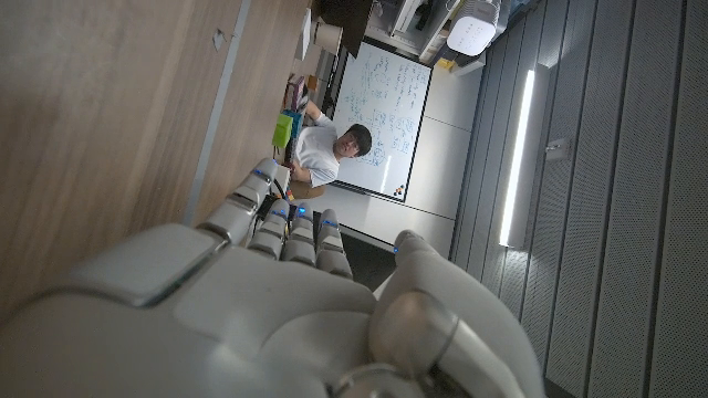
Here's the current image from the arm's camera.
What's the distance from my viewpoint to the surface at (594, 119)? Give it in feet. Format: JSON
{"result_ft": 4.6}

What's the distance from my viewpoint to the surface at (62, 124)? Give it in feet. Format: JSON
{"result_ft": 0.4}

What's the distance from my viewpoint to the surface at (533, 219)? Give it in feet. Format: JSON
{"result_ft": 5.3}

What's the distance from my viewpoint to the surface at (502, 63)? Give it in feet. Format: JSON
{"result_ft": 7.6}

